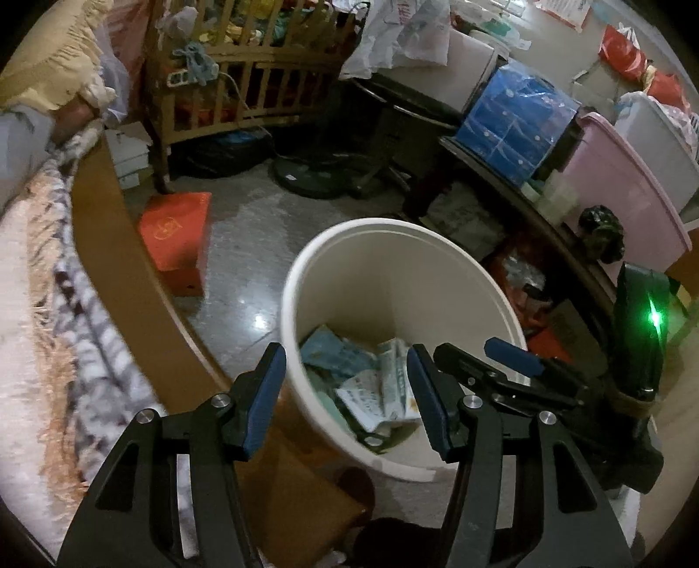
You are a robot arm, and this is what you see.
Is the grey speckled stone floor @ 244,245 less than 1300 mm out from the lens? True or false?
true
The wooden crib @ 244,79 — depth (millimetres)? Digits only.
684
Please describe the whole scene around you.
I'm in a crowded room with a grey floor, and a white bin with a few packets in it sits below my gripper. On the left is a bed-like surface with patterned fabric and a wooden side, with a red box on the floor beyond it. Further back are a slatted wooden frame full of colourful items, a dark shelf with a blue pack on it, and pink and grey tubs.
Quick check: how far is point 230,411 from point 278,456 (millimetres)? Digits only.
82
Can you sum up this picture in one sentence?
I see a cluttered room from above, with my gripper over a round white bin holding some packets, next to what looks like a bed.
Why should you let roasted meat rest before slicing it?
Resting helps the meat hold on to its juices when it's cut.
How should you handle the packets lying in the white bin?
I should grip them gently by an edge so they don't crumple or tear.
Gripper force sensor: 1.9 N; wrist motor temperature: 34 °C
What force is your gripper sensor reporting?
It's reporting 1.9 N.
